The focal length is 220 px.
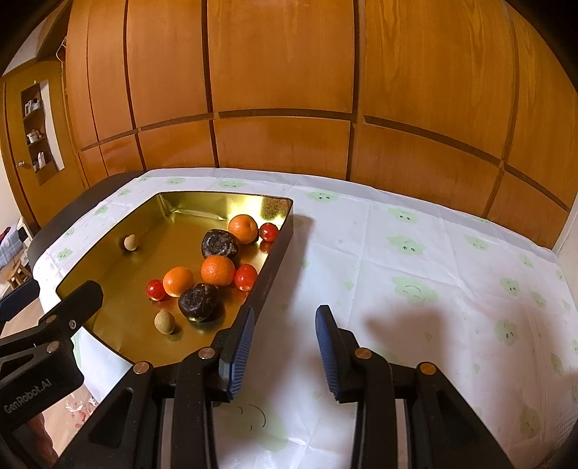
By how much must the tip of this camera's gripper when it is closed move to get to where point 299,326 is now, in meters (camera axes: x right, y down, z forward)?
(0.014, 0.042, 0.094)

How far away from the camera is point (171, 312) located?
23.3cm

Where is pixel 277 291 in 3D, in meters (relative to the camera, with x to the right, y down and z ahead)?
(-0.008, 0.047, 0.258)

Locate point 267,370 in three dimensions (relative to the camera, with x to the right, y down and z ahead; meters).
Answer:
(-0.016, 0.111, 0.186)

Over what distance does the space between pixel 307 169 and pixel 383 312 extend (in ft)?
1.34

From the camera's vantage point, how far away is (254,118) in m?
0.48

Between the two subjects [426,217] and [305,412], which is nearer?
[305,412]

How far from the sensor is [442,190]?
422 millimetres

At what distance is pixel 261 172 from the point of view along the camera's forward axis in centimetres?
54.0

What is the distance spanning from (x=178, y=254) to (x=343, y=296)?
242 millimetres

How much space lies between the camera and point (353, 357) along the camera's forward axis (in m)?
0.08

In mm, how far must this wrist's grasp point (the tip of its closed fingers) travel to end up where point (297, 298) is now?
123

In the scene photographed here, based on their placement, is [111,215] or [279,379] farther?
[111,215]

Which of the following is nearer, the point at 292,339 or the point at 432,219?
the point at 292,339

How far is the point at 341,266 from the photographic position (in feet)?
0.95

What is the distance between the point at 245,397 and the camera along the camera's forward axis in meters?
0.16

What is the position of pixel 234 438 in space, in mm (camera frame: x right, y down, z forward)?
(-42, 156, 133)

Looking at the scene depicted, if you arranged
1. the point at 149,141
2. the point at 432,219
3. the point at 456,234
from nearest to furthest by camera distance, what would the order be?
the point at 456,234 < the point at 432,219 < the point at 149,141

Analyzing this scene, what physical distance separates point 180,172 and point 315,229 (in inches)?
18.99

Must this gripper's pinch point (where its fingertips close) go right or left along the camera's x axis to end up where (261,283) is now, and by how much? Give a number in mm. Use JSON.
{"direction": "left", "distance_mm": 24}

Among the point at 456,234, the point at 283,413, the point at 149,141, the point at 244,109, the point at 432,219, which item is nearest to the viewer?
the point at 283,413

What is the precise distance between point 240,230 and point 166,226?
0.576 feet

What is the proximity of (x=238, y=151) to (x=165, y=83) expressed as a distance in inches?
13.80

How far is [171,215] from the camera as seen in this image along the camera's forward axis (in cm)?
39.5

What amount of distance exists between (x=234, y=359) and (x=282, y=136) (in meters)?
0.53

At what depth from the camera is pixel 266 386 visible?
6.82 inches

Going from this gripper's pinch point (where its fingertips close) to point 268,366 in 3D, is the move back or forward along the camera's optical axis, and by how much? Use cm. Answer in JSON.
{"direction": "forward", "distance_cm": 6.0}
